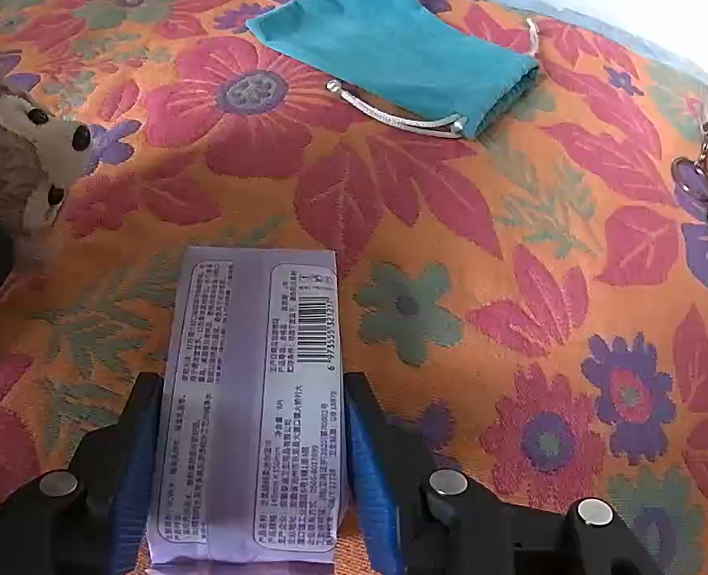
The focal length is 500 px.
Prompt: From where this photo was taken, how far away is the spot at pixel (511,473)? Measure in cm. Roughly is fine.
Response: 13 centimeters.

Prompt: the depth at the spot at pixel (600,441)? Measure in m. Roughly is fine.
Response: 0.13 meters.

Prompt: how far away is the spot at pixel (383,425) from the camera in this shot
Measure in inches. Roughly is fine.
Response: 4 inches.

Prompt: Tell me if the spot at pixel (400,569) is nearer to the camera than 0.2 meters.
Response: Yes.

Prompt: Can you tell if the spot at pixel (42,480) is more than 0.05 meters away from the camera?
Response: Yes.

